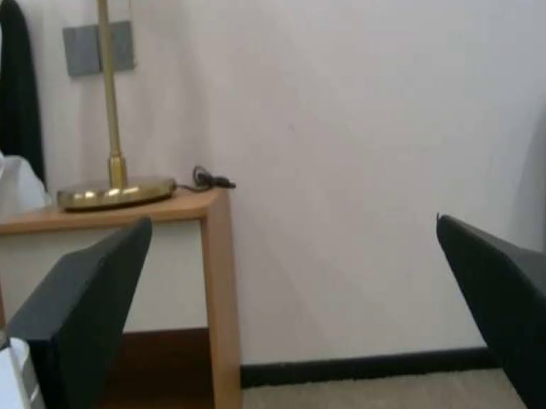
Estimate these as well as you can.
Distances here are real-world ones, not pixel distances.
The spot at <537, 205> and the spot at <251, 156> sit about 74.8 cm from each other.
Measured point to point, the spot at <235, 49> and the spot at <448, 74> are 53.2 cm apart.
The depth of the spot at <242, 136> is 89.7 cm.
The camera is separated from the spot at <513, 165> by 90.2 cm.
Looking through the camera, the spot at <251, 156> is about 90.1 cm away.
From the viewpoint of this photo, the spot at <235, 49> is 87.6 cm away.
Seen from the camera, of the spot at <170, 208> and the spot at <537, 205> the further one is the spot at <537, 205>.
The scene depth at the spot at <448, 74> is 88.0 cm.
